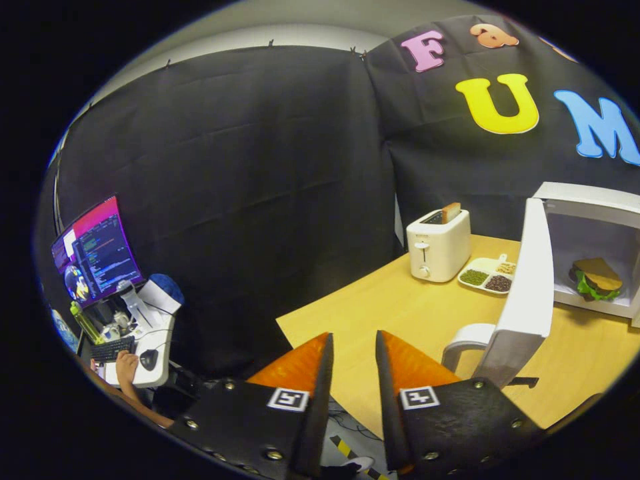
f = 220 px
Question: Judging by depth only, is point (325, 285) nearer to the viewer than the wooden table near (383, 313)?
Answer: no

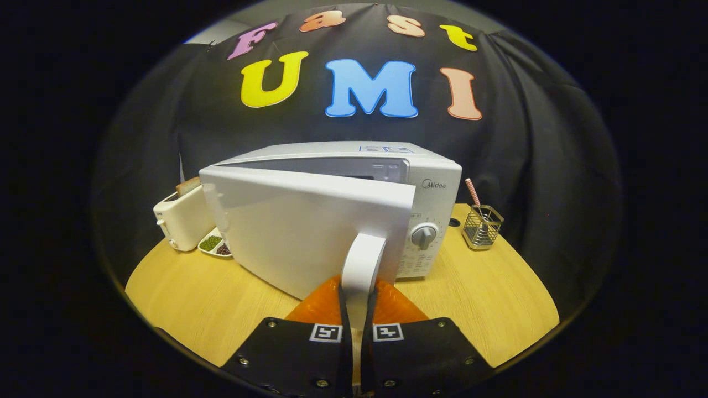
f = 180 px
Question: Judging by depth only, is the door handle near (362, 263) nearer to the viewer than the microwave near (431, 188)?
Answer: yes

